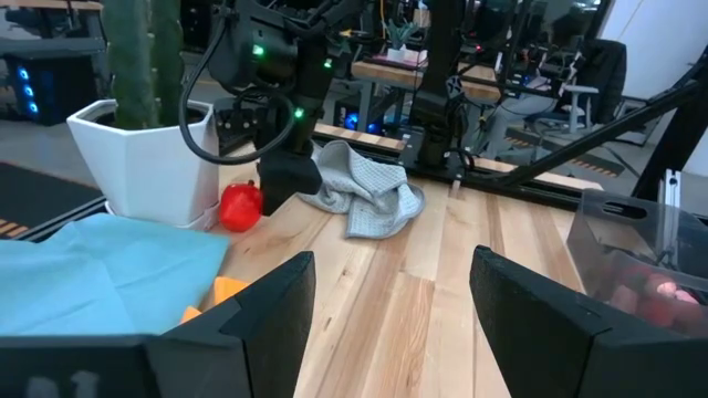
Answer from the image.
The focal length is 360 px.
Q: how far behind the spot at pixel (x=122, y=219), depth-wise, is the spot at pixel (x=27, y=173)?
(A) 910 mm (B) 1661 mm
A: B
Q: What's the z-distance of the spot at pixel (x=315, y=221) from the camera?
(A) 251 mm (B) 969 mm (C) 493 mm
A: C
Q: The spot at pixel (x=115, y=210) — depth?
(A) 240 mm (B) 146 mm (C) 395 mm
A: C
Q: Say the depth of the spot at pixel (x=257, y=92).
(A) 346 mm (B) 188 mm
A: A
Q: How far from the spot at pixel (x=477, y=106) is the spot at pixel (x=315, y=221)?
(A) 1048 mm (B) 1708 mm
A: B
